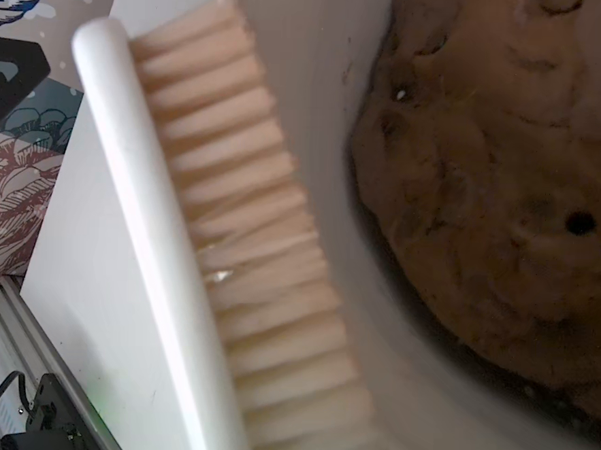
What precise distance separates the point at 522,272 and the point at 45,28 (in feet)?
2.06

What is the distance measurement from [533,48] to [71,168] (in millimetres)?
533

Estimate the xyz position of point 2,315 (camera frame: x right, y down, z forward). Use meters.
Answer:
(-0.418, 0.119, 0.590)

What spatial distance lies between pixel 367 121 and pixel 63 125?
0.58 metres

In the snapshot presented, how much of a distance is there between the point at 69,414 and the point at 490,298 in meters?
0.44

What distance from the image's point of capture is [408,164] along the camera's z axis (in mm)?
156

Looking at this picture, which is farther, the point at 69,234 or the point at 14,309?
the point at 14,309

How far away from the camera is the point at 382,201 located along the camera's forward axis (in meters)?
0.16

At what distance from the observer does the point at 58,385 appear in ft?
1.51

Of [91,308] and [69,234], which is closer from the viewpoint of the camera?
[91,308]

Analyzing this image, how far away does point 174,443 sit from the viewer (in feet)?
1.16

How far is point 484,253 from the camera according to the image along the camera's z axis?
143 mm

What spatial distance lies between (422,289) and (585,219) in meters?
0.05

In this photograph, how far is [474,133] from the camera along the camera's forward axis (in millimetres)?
147

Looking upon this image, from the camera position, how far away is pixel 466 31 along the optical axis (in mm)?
153

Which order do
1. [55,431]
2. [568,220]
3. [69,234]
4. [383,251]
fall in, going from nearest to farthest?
[568,220] < [383,251] < [55,431] < [69,234]

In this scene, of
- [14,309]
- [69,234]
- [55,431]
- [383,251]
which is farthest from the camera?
[14,309]

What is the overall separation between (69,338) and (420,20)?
18.29 inches

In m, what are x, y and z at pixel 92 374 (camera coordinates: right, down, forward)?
(-0.211, 0.141, 0.438)

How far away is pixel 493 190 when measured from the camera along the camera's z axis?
143 mm

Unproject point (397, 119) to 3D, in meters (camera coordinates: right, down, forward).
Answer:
(0.032, -0.034, 0.163)

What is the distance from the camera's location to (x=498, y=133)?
0.14 meters
